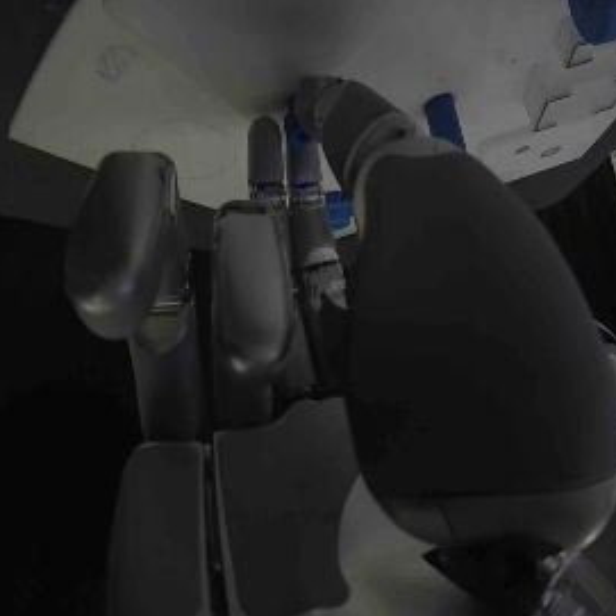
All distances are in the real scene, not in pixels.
Q: How distant is point (578,78) from point (148,23)?
A: ~20.2 centimetres.
Q: Depth of point (578,78) from the viewer?
A: ~10.0 centimetres.
Q: If I drew a straight line from point (519,55) to point (148,51), how long would it be?
A: ~17.6 centimetres.
Q: Please tell me the depth of point (162,17) as seen from the camera.
A: ~6.7 centimetres.
Q: From the camera's point of view, is point (519,55) or point (544,5) farther away?
A: Point (519,55).
Q: Tell me the distance between the camera and point (148,51).
A: ~9.1 centimetres.
Q: what depth is point (564,207) at
A: ~98.4 centimetres.
Q: Estimate the true distance between point (544,5) and point (564,207).
A: ~137.5 centimetres.
